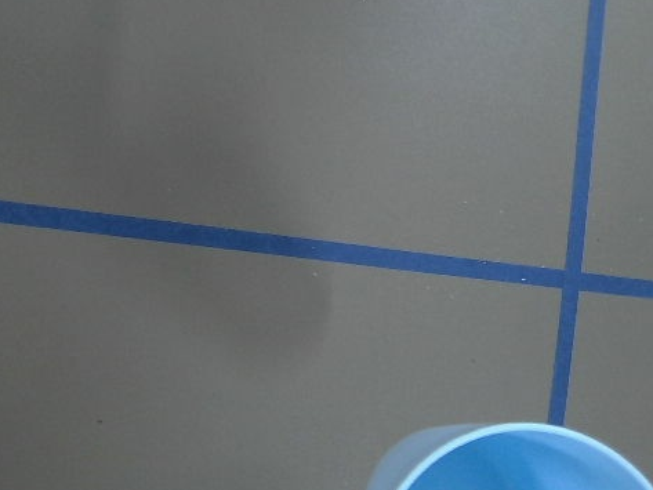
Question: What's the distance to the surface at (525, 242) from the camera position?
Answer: about 345 millimetres

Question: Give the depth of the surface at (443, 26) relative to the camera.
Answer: about 332 millimetres

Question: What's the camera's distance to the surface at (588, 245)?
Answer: about 353 millimetres

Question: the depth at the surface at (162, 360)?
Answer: about 308 millimetres

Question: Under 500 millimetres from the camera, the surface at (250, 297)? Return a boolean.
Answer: true

